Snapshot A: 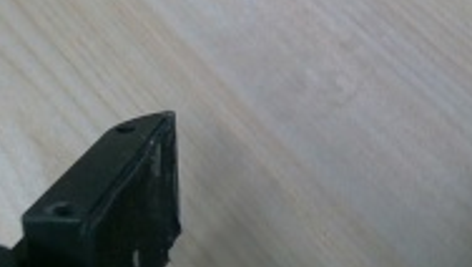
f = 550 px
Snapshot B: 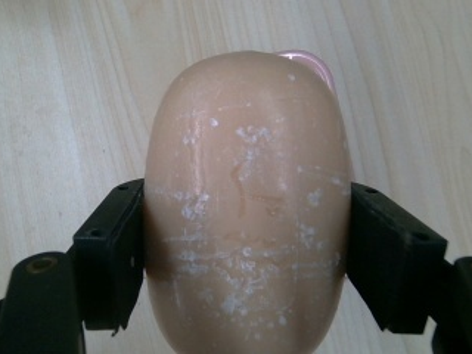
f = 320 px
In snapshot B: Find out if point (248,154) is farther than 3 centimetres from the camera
Yes
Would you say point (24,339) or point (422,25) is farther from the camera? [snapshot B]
Point (422,25) is farther.
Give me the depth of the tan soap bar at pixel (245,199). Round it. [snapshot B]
Estimated at 7 centimetres.
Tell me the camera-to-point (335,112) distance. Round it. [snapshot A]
Close to 12 centimetres.
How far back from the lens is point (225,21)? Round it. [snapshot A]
13 centimetres or so.
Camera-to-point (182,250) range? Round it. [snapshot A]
It's about 12 centimetres away.
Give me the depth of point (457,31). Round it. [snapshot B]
The camera is 22 centimetres from point (457,31).
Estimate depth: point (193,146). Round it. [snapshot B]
The depth is 7 centimetres.
